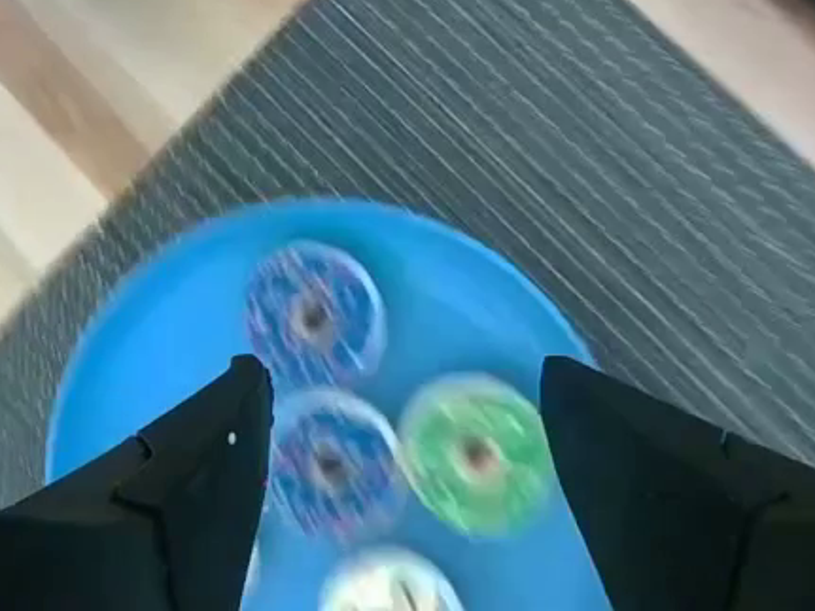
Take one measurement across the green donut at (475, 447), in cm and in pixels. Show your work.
Real size ≈ 5.1 cm
Opposite edges: (454, 374), (499, 534)
Size in the image = √((499 - 454)² + (534 - 374)²) = 166 px
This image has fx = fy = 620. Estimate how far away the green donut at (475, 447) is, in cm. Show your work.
Distance from the camera = focal length · real size / size in the image = 620 · 5.1 / 166 = 19.0 cm
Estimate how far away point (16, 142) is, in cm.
24.9
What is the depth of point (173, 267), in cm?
20.6
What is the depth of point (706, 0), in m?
0.197
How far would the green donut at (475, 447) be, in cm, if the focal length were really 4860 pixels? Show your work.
Distance from the camera = focal length · real size / size in the image = 4860 · 5.1 / 166 = 149.3 cm
